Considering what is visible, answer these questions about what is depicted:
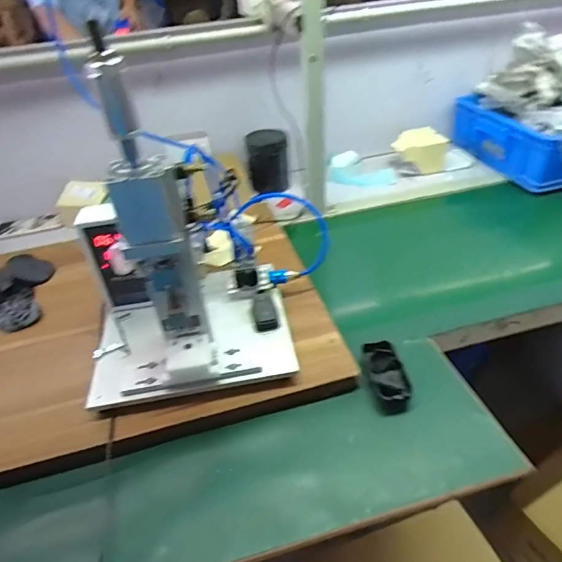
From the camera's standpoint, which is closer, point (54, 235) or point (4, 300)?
point (4, 300)

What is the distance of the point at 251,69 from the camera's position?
45.69 inches

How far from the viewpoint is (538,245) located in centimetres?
109.7

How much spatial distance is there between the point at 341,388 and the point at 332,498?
15.7 cm

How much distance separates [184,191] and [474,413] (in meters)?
0.487

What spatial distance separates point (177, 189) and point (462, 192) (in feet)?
2.872

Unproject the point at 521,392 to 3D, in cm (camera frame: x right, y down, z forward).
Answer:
(71.2, 33.1, 132.4)

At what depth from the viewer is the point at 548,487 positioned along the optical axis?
1.036 meters

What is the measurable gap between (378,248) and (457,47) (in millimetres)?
667

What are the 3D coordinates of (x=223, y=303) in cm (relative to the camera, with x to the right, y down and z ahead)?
(-10.0, 3.9, 77.1)

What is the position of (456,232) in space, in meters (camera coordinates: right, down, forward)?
(0.432, -0.119, 1.106)

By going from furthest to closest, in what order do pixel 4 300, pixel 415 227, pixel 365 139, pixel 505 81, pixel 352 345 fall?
pixel 365 139 → pixel 505 81 → pixel 415 227 → pixel 4 300 → pixel 352 345

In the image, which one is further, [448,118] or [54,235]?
[448,118]

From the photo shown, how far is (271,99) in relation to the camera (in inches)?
50.82

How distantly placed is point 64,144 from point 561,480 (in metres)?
1.458

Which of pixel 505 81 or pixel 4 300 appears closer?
pixel 4 300

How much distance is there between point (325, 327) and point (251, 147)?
1.962 feet

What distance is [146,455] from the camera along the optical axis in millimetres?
614

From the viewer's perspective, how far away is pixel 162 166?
481 mm

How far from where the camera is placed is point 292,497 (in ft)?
1.847

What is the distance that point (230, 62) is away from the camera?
1122 millimetres

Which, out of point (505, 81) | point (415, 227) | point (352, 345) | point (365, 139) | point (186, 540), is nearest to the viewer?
point (186, 540)

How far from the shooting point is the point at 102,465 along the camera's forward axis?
0.603 metres
